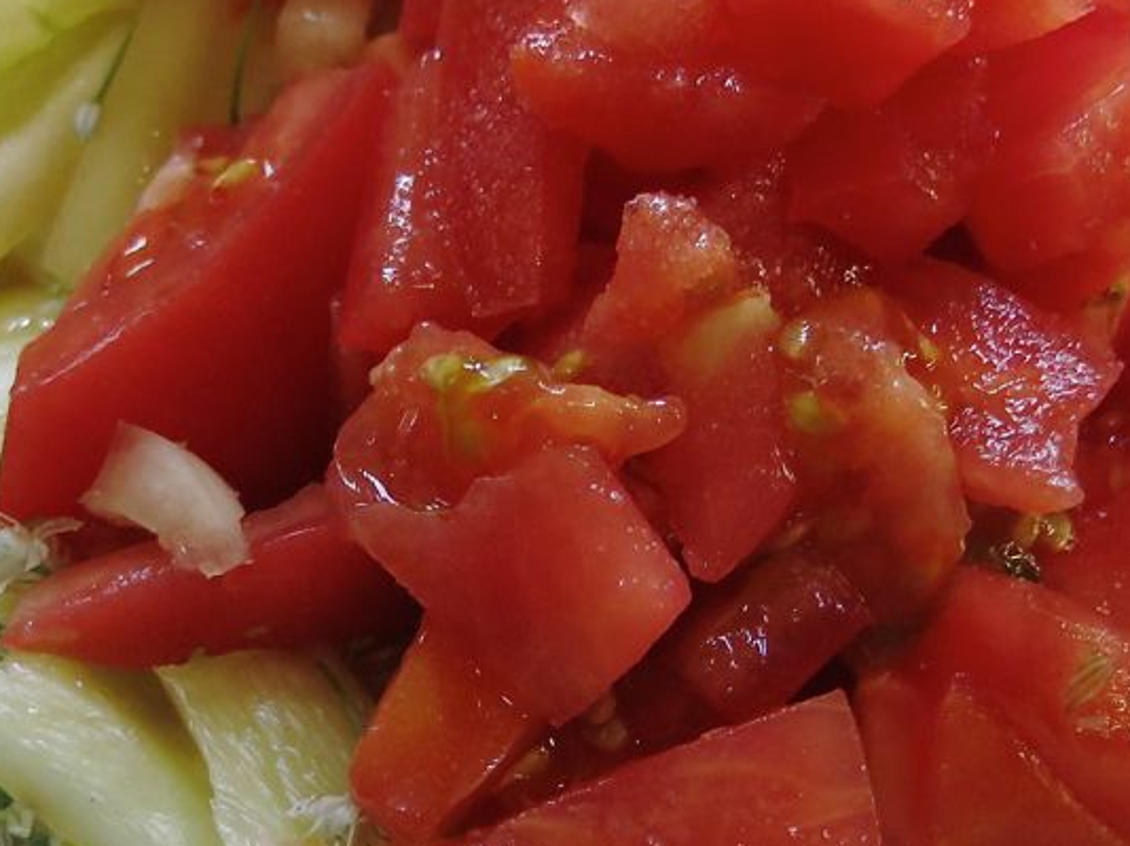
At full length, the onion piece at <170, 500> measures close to 18 mm.
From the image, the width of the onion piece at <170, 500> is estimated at 9 mm.
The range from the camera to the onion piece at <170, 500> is 268 mm.
